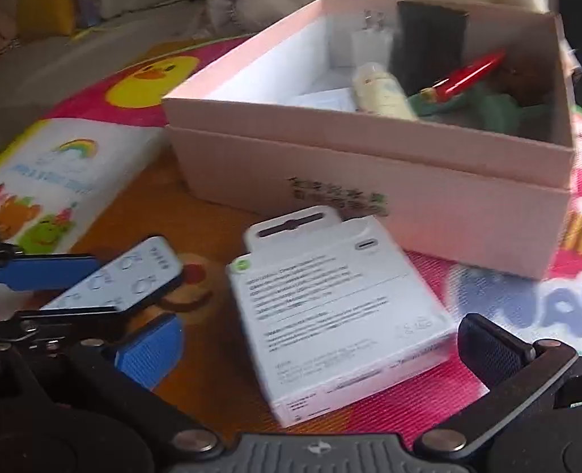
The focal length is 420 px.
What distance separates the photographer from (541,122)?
8.67 inches

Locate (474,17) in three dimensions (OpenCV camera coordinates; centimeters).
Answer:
(13.2, -15.9, 25.7)

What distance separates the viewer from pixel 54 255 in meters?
0.193

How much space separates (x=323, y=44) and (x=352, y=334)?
0.278 m

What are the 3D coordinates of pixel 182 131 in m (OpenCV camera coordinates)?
(-0.057, -0.054, 0.210)

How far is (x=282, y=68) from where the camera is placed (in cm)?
28.9

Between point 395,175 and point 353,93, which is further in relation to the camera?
point 353,93

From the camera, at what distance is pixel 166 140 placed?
0.313m

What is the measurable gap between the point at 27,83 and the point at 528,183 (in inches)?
45.88

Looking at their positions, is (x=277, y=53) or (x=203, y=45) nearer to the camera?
(x=277, y=53)

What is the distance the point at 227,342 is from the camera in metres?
0.174

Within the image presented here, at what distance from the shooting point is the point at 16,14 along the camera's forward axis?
4.514 ft

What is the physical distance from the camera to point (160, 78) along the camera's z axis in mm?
416

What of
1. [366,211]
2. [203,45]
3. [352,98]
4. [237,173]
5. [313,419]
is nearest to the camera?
[313,419]

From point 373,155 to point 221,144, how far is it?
0.079 metres

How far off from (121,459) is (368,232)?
0.133 m

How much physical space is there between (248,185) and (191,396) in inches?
4.22

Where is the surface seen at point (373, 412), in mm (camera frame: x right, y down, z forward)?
(29, 63, 141)

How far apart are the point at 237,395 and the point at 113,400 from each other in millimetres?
93

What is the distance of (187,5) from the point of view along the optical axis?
3.275 ft

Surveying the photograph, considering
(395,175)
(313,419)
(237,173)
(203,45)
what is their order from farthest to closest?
(203,45) → (237,173) → (395,175) → (313,419)

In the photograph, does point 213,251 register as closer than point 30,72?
Yes

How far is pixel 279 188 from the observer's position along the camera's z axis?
0.664 ft
